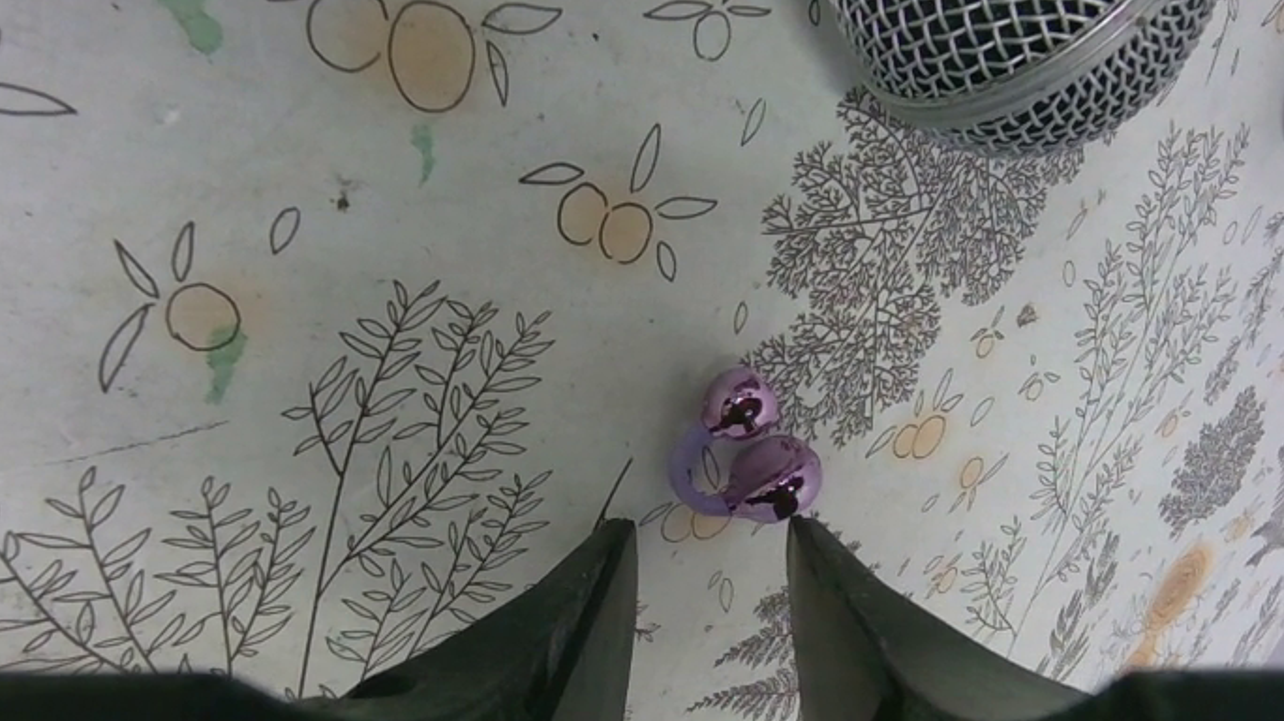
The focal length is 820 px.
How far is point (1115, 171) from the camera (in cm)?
18.8
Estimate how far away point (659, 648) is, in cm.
17.0
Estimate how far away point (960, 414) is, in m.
0.194
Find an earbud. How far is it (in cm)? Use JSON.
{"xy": [774, 472], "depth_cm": 15.1}
